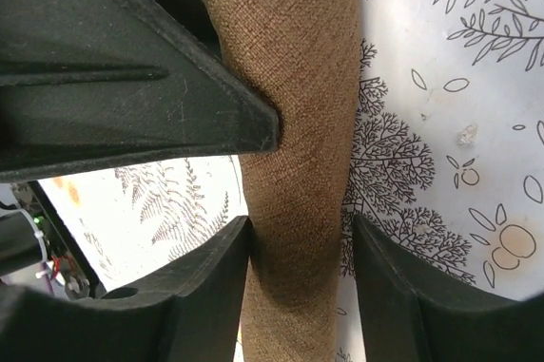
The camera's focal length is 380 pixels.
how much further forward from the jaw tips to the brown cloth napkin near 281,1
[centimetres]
1.8 cm
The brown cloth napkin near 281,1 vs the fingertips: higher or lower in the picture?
higher
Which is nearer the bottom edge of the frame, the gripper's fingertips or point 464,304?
point 464,304
